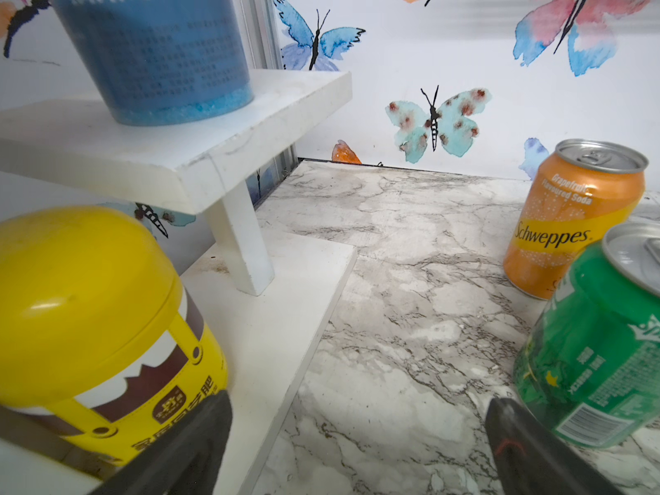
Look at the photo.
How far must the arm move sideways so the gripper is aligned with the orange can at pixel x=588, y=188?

153 mm right.

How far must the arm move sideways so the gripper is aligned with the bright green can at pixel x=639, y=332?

112 mm right.

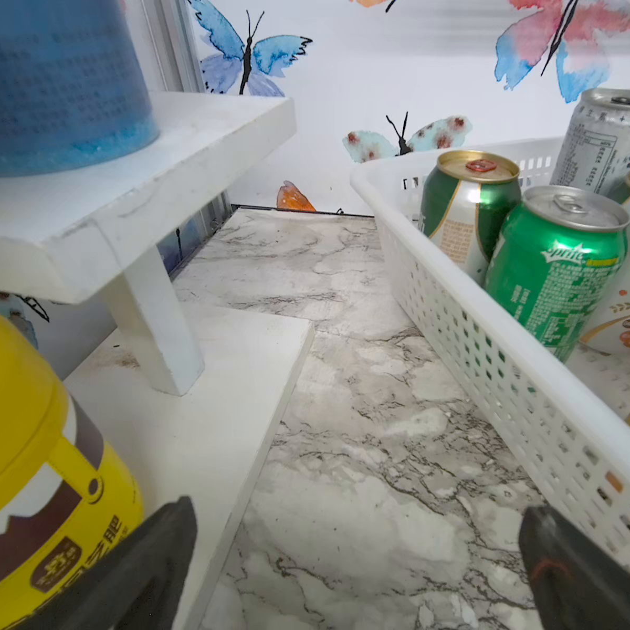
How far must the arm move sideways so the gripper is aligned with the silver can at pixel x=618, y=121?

173 mm right.

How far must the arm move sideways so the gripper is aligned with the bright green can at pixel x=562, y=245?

105 mm right.

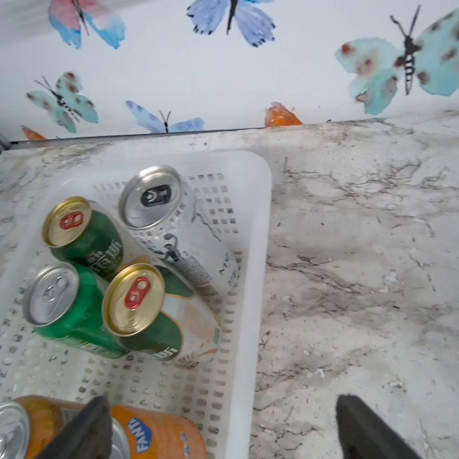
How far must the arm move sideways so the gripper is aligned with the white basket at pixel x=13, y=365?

199 mm left.

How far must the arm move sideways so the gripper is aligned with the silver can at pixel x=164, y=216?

39 mm left.

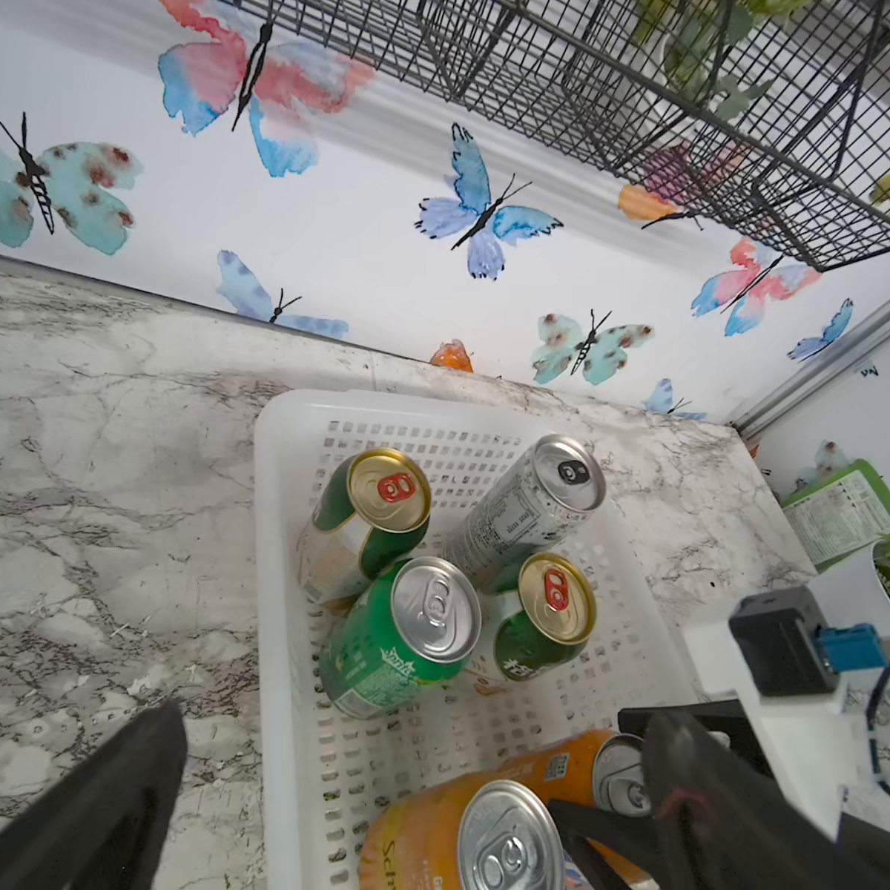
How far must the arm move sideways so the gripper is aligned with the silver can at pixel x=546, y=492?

81 mm right.

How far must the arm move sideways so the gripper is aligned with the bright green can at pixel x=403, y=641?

5 mm left.

